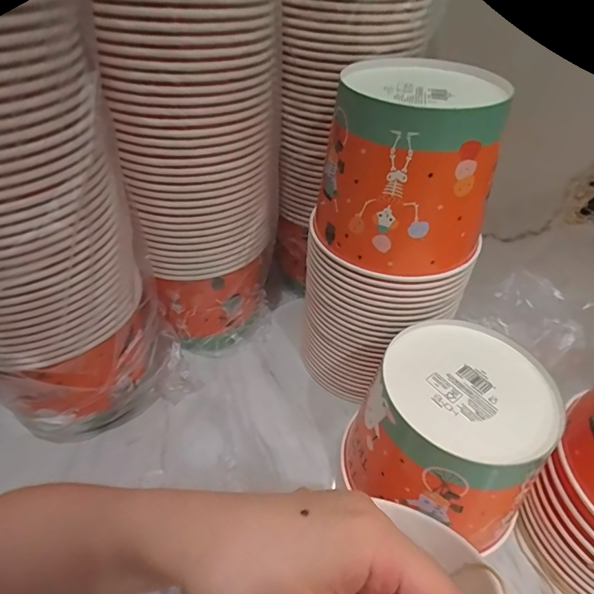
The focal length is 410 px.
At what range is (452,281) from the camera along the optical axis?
0.37 m

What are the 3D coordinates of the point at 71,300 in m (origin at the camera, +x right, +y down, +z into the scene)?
(-0.178, 0.002, 0.325)

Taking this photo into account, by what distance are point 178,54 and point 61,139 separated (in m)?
0.14

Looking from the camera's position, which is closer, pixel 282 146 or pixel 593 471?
pixel 593 471

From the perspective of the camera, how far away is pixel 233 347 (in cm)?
52.9

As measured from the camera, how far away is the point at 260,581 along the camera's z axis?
16.8cm

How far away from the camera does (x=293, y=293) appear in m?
0.61

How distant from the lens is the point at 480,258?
54.8 centimetres

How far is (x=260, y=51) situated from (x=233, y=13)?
0.04 meters

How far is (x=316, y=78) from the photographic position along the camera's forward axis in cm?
39.8

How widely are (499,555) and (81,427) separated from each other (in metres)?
0.42

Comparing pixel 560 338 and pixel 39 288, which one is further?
pixel 560 338

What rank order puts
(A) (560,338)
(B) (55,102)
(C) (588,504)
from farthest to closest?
1. (A) (560,338)
2. (C) (588,504)
3. (B) (55,102)

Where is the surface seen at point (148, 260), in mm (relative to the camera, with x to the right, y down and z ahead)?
(-144, -36, 399)

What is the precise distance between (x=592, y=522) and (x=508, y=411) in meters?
0.11

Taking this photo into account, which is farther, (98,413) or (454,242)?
(98,413)

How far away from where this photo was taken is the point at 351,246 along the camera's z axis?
35.3cm

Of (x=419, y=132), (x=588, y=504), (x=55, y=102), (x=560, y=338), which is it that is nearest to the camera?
(x=55, y=102)

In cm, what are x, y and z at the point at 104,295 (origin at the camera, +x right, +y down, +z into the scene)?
(-16.4, -0.1, 35.0)

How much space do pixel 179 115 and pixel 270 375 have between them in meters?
0.30

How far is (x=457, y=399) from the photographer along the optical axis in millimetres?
311

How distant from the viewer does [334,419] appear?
0.46 meters

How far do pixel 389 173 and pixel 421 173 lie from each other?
0.075ft
